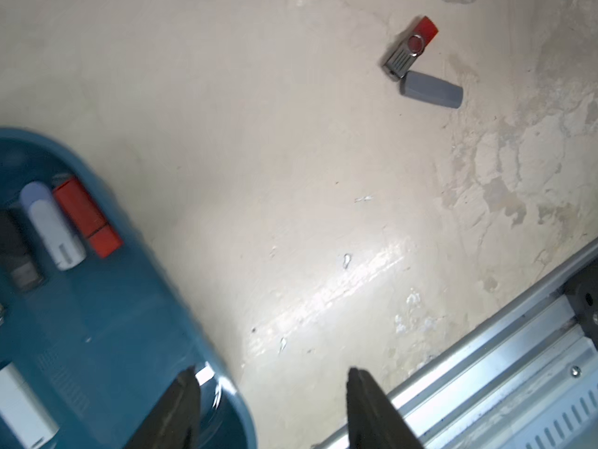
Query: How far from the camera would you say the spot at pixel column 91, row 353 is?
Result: Roughly 9 inches from the viewpoint.
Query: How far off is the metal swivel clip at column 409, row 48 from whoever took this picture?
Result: Approximately 10 inches.
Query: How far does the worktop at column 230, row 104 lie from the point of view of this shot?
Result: 9 inches or so.
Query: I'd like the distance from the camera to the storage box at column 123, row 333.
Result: 9 inches.
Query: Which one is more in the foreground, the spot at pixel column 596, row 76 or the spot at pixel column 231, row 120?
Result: The spot at pixel column 231, row 120.
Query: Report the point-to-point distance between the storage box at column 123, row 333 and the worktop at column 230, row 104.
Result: 7 inches
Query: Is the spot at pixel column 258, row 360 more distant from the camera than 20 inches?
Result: no
